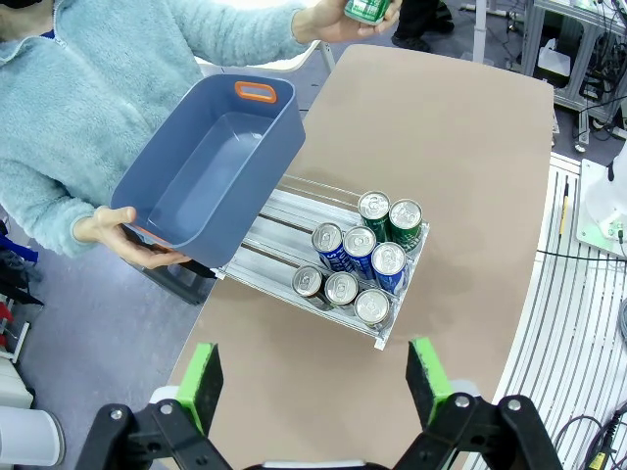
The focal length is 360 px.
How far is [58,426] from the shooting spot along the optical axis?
156.6 centimetres

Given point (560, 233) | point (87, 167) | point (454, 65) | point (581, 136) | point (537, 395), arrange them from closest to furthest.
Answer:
point (87, 167) → point (537, 395) → point (560, 233) → point (454, 65) → point (581, 136)

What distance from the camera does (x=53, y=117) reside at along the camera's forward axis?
1.470ft

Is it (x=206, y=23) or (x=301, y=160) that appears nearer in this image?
(x=206, y=23)

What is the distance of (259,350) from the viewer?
65.4 cm

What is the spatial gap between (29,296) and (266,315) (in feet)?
7.529

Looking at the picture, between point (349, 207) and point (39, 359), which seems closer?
point (349, 207)

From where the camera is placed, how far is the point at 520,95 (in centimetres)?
72.6

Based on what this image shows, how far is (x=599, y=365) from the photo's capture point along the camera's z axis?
56.6cm

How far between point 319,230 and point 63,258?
2.464 m

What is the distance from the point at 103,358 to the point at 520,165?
2.188m

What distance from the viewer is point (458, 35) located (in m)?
2.068

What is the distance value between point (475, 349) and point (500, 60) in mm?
2134

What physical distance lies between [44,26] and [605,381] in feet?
4.291

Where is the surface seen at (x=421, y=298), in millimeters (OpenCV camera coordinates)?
(192, 109, 615)

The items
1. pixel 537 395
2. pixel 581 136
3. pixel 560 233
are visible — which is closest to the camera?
pixel 537 395

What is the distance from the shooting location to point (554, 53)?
1.474 metres

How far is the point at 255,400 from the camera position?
2.017 ft

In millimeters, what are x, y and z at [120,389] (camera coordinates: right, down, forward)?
(-1085, 843, 1634)

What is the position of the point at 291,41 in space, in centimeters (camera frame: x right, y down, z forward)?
(-4.2, -33.8, 54.2)

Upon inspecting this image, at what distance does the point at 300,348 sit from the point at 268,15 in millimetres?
606

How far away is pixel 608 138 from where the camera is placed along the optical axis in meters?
1.490

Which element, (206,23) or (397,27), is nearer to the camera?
(206,23)
